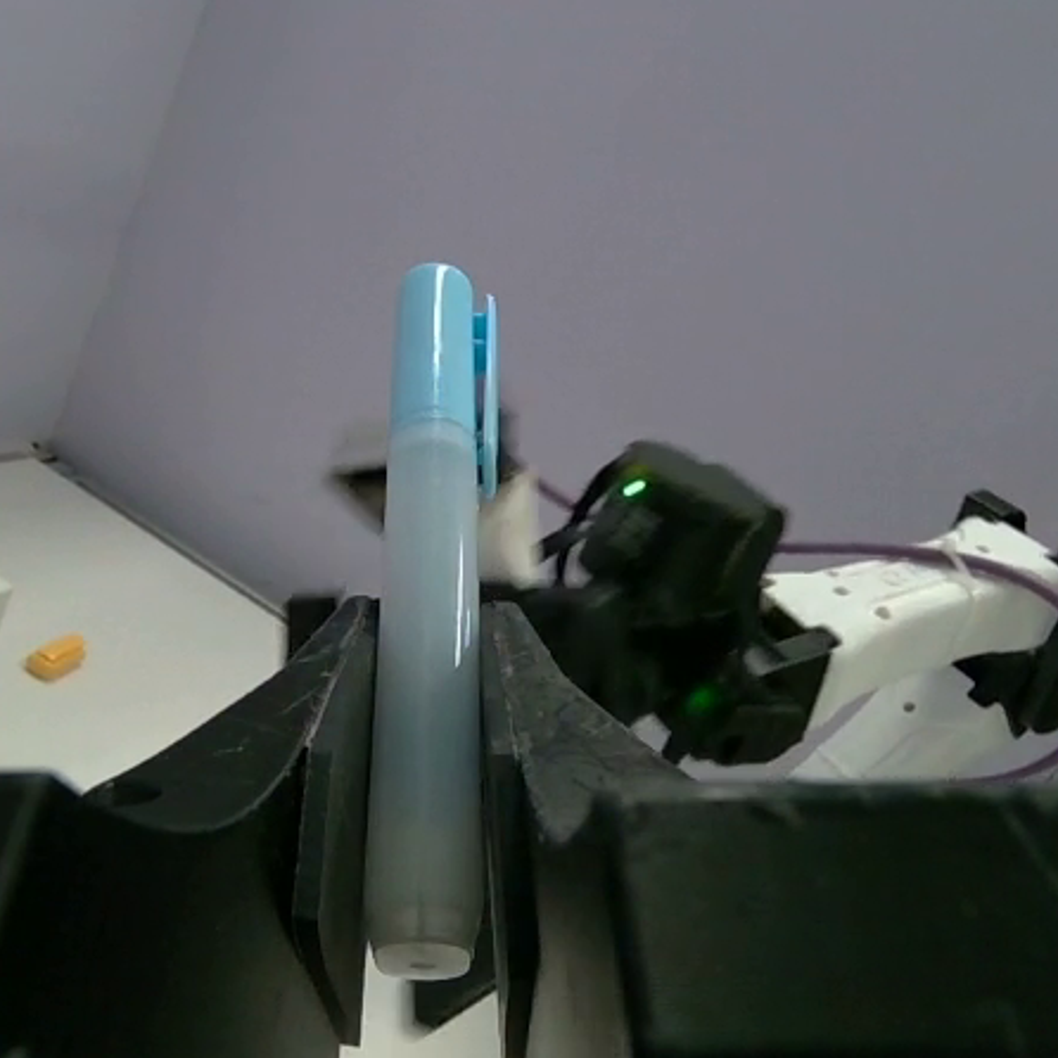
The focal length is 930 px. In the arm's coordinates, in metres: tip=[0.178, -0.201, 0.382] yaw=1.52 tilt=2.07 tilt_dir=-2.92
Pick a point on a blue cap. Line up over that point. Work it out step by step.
Blue cap: pixel (432, 335)
Spot straight below the gripper: (433, 616)
Error right in the image ~ -0.018 m
Error up in the image ~ 0.024 m
Image right, in the arm's axes = (cos(yaw), sin(yaw)) = (cos(1.52), sin(1.52)) = (0.051, 0.999)
Image up, in the arm's axes = (-sin(yaw), cos(yaw)) = (-0.999, 0.051)
Move = error right * image right + error up * image up = -0.018 * (0.051, 0.999) + 0.024 * (-0.999, 0.051) = (-0.025, -0.017) m
Target = tip + move = (0.178, -0.201) + (-0.025, -0.017) = (0.153, -0.218) m
Distance to move = sqrt((-0.025)**2 + (-0.017)**2) = 0.030 m
Already lined up (within 0.02 m)? 0.030 >= 0.02, so no
